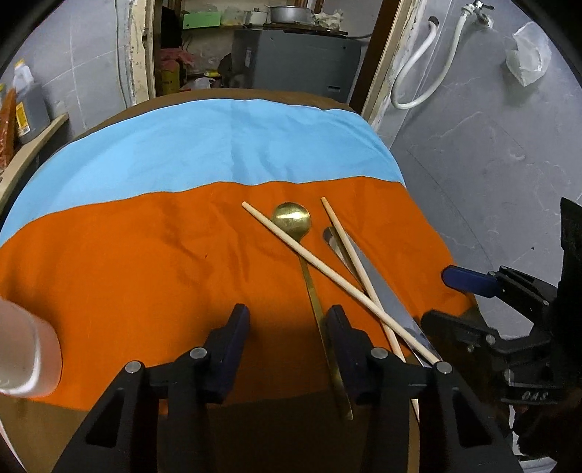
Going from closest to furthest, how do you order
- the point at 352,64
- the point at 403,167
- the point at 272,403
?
the point at 272,403, the point at 403,167, the point at 352,64

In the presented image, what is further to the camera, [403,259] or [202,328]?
[403,259]

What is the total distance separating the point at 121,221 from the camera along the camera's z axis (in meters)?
0.132

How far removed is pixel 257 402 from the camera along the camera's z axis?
0.089 meters

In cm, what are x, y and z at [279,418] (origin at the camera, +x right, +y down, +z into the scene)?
(-0.5, 8.9, 8.5)

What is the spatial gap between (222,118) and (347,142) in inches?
5.68

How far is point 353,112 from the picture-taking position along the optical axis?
0.297 m

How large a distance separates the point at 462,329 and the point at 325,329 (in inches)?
3.37

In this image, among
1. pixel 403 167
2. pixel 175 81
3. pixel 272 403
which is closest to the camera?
pixel 272 403

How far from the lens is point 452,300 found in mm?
149

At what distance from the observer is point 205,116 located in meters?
0.212

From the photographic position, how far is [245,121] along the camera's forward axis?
0.724 feet

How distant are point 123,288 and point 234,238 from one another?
3.19 inches

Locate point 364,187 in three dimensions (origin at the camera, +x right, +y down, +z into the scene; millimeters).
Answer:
(71, -48, 207)

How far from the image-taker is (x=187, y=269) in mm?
125

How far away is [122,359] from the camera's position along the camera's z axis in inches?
3.30

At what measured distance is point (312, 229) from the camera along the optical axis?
0.165 m

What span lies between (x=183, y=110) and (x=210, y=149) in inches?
3.53

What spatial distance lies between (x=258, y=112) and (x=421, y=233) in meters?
0.220

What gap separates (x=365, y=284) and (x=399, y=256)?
0.157 ft

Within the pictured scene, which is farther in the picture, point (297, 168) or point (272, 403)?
point (297, 168)

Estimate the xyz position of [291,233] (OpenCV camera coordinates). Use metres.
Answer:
(0.001, -0.002, 0.157)

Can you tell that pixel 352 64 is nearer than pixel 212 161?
No
